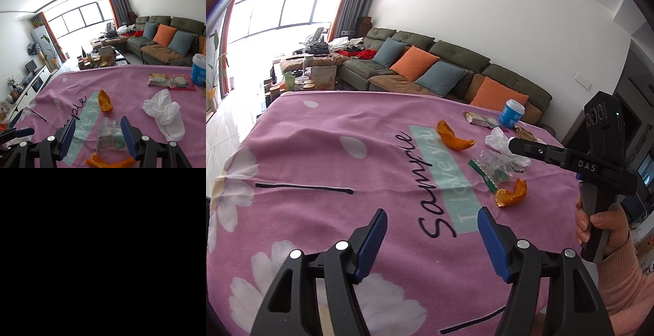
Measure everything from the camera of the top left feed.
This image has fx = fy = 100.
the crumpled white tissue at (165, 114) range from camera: 0.133 m
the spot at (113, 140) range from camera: 0.130 m
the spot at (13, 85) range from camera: 1.432 m
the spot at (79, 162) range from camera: 0.127 m
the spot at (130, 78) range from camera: 0.276 m
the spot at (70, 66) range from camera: 2.870 m
